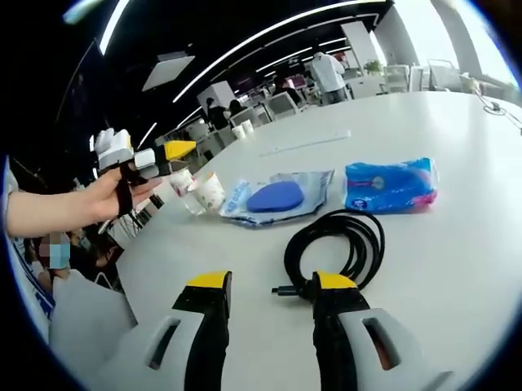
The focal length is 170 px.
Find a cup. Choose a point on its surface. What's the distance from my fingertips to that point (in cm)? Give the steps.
Where the fingertips would meet: at (284, 268), depth ≈ 12.8 cm
Cup: at (207, 191), depth ≈ 32.7 cm
Forward = object depth - fingertip depth = 32.7 - 12.8 = 19.9 cm
Right of the fingertips ≈ -13.5 cm
Down from the fingertips ≈ -6.9 cm
Straight-line distance = √(forward² + right² + down²) = √(19.9² + (-13.5)² + (-6.9)²) = 25.0 cm
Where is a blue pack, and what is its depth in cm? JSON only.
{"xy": [400, 187], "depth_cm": 18.4}
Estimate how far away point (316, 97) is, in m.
2.987
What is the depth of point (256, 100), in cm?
318.9
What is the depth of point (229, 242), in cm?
27.1
